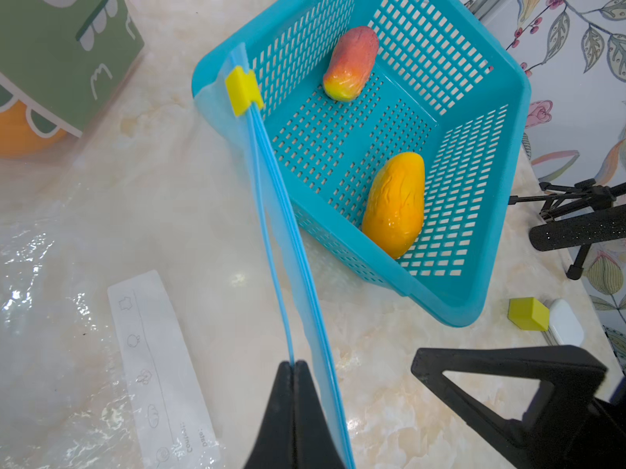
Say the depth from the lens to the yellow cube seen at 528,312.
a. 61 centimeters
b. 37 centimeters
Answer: b
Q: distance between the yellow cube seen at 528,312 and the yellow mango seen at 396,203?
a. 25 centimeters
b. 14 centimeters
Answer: a
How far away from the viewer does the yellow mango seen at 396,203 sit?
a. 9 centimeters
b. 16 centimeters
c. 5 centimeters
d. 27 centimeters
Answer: d
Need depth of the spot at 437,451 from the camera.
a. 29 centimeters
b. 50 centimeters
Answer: a
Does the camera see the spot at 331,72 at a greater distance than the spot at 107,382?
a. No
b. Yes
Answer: b
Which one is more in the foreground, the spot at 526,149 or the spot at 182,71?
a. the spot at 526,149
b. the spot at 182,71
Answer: b
